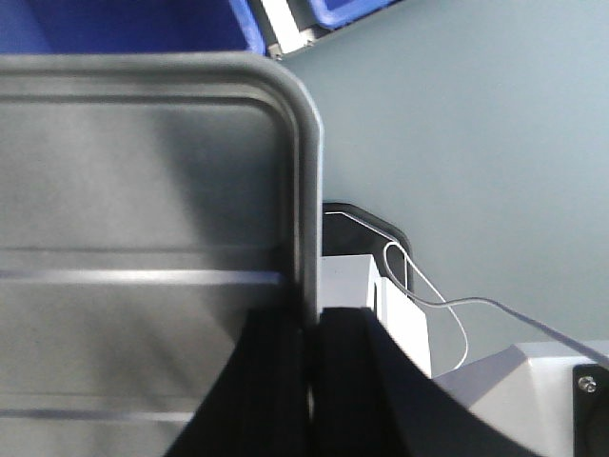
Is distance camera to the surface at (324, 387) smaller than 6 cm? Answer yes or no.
No
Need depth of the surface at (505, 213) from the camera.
Around 101.2 cm
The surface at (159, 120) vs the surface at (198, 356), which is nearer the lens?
The surface at (159, 120)
